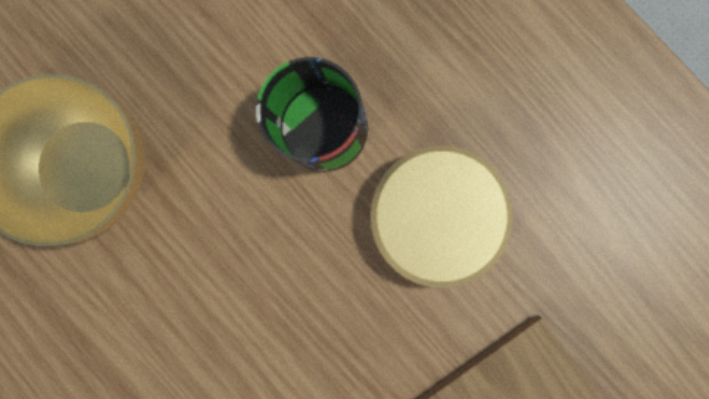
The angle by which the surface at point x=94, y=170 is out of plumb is 90°.
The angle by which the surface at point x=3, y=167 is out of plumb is 31°.
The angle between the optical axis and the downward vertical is 6°.
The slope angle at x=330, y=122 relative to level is 0°.
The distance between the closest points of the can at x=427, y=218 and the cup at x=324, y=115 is 23 mm.
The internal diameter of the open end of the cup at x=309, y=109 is 55 mm.
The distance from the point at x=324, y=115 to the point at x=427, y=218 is 99 mm.
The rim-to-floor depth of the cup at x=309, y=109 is 58 mm.
